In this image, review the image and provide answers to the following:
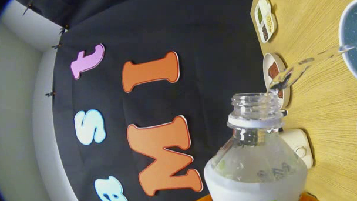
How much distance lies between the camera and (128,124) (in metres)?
0.903

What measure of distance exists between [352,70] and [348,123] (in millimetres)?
205

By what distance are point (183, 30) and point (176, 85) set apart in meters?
0.318

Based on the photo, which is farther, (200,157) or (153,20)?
(153,20)

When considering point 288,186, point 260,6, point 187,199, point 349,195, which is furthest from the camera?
point 187,199

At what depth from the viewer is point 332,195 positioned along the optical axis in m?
0.295

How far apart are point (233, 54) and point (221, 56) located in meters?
0.054

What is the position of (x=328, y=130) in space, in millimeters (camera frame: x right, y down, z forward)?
(307, 73, 307)

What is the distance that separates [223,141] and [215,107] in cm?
16.2

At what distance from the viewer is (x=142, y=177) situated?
2.740 ft

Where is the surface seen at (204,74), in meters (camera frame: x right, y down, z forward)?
(0.109, -0.126, 0.823)

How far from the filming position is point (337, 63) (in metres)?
0.245

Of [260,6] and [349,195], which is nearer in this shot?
[349,195]

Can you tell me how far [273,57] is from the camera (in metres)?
0.540

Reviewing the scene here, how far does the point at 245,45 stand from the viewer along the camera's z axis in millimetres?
793

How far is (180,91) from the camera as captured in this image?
843mm

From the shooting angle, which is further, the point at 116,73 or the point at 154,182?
the point at 116,73

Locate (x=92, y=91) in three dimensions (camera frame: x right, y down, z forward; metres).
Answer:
(-0.510, -0.064, 1.035)

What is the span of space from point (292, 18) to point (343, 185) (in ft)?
1.588

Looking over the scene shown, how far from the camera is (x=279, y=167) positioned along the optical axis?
8.4 cm

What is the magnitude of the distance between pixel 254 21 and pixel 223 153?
0.889 metres

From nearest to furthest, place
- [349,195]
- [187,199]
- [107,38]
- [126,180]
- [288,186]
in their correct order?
[288,186] < [349,195] < [187,199] < [126,180] < [107,38]

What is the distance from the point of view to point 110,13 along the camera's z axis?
1.136m
